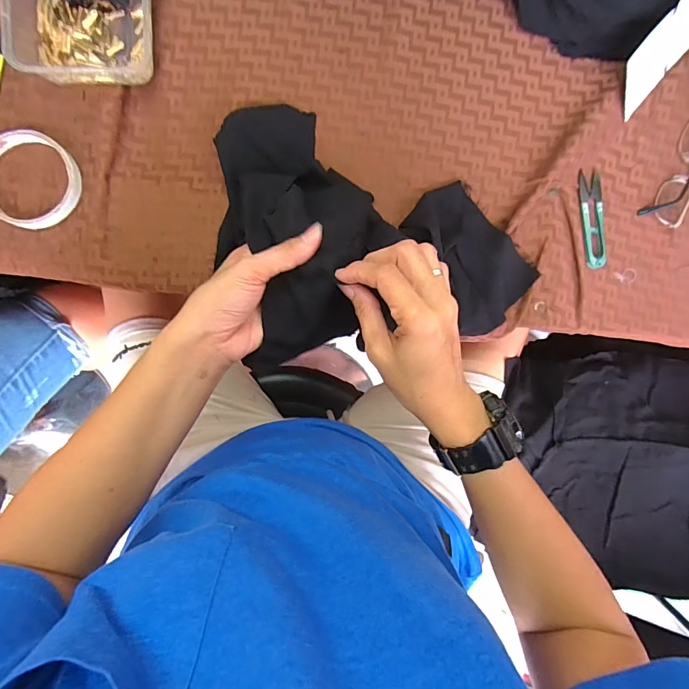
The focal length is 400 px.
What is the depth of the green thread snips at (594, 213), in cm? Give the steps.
Endpoints: (591, 171), (599, 269)
Real span ≈ 10.3 cm
Span in pixels = √((599 − 591)² + (269 − 171)²) = 98 px
Distance = focal length × real span ÷ span in pixels = 400 × 10.3 ÷ 98 = 42.0 cm
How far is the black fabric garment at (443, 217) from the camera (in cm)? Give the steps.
Endpoints: (213, 266), (532, 266)
Real span ≈ 28.7 cm
Span in pixels = 532 − 213 = 319 px
Distance = focal length × real span ÷ span in pixels = 400 × 28.7 ÷ 319 = 36.0 cm
